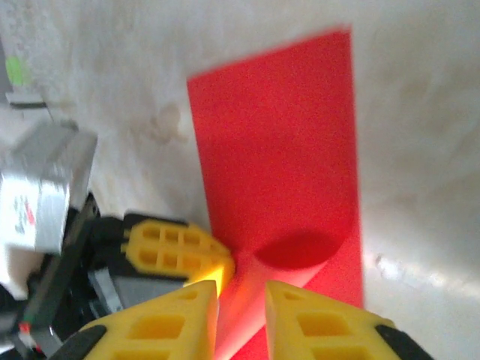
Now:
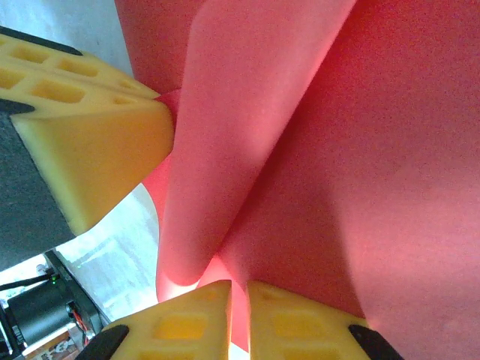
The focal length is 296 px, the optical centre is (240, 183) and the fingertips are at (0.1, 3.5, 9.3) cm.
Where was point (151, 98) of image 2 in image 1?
[226, 255]
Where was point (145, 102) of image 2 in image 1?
[223, 259]
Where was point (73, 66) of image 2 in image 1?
[189, 238]
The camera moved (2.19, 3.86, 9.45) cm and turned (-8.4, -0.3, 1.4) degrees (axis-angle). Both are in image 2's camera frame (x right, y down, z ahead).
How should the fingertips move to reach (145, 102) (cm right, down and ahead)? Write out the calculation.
Match in image 1: (223, 259)
Lens distortion: small
With the camera's turn undone = (223, 259) rotated by (8.4, 0.3, -1.4) degrees = (226, 214)
Disparity in y = 214 - 102 = 112 px
Pixels from centre = 214 - 183 = 31 px
Depth = (focal length * move down - pixels from centre * move ahead) / disparity = (296 * 3.86 - 31 * 9.45) / 112 = (1142.56 - 292.95) / 112 = 849.61 / 112 = 7.6 cm
Right of the camera = (x - centre x) * depth / focal length = (145 - 240) * 7.6 / 296 = -2.4 cm
Down from the camera = (y - centre y) * depth / focal length = (102 - 183) * 7.6 / 296 = -2.1 cm
From the fingertips = (right, down, depth) - fingertips = (-2.4, -2.1, 7.6) - (0.1, 3.5, 9.3) = (-2.5, -5.6, -1.7) cm
Is that point where the fingertips would close? no
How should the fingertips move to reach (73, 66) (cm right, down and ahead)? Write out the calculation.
Match in image 1: (189, 238)
Lens distortion: small
With the camera's turn undone = (189, 238) rotated by (8.4, 0.3, -1.4) degrees = (192, 195)
Disparity in y = 195 - 66 = 129 px
Pixels from centre = 195 - 183 = 12 px
Depth = (focal length * move down - pixels from centre * move ahead) / disparity = (296 * 3.86 - 12 * 9.45) / 129 = (1142.56 - 113.4) / 129 = 1029.16 / 129 = 8.0 cm
Right of the camera = (x - centre x) * depth / focal length = (73 - 240) * 8.0 / 296 = -4.5 cm
Down from the camera = (y - centre y) * depth / focal length = (66 - 183) * 8.0 / 296 = -3.2 cm
From the fingertips = (right, down, depth) - fingertips = (-4.5, -3.2, 8.0) - (0.1, 3.5, 9.3) = (-4.6, -6.7, -1.3) cm
Is that point where the fingertips would close? no
